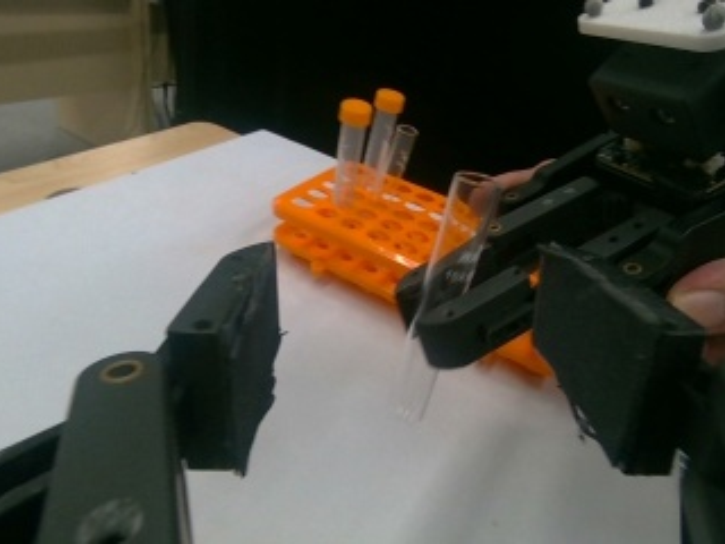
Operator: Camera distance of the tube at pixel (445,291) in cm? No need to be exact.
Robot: 16
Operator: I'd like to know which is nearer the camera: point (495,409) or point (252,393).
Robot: point (252,393)
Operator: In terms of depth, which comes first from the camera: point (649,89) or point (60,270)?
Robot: point (649,89)
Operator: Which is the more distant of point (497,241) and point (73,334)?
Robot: point (73,334)
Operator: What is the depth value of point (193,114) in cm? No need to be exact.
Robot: 141
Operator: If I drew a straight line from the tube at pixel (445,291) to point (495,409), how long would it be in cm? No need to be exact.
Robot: 18
